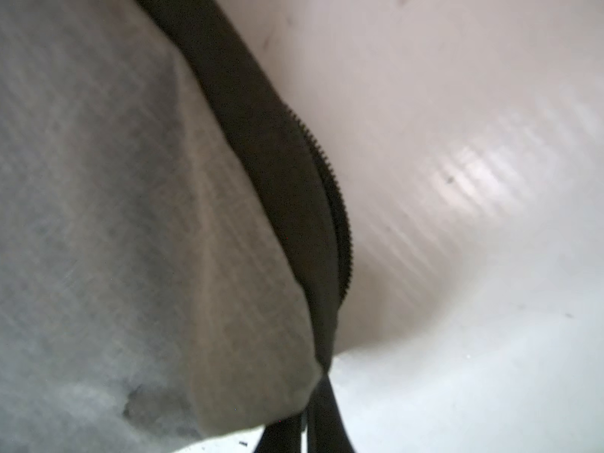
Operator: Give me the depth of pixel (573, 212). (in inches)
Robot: ~2.7 inches
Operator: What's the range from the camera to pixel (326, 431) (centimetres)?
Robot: ~6.2 centimetres
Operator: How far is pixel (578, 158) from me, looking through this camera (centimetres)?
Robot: ~6.6 centimetres
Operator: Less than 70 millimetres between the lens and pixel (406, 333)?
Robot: nope
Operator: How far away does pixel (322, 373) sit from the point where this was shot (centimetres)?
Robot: ~8.5 centimetres
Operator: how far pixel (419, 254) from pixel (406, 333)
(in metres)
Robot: ~0.029 metres
